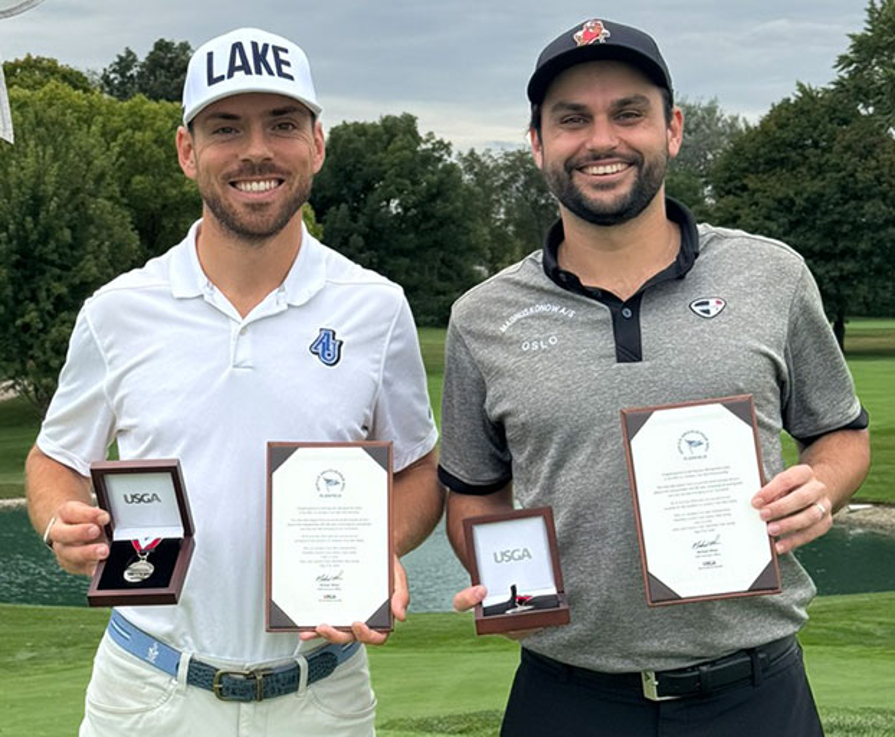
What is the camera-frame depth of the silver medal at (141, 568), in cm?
314.8
